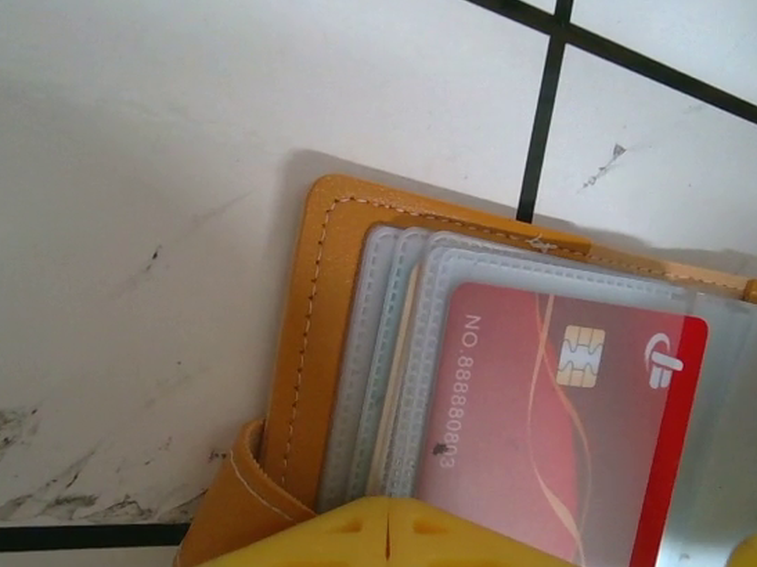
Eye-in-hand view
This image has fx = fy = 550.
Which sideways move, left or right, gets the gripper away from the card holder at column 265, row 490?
Right
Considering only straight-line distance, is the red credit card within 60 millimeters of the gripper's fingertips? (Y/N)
Y
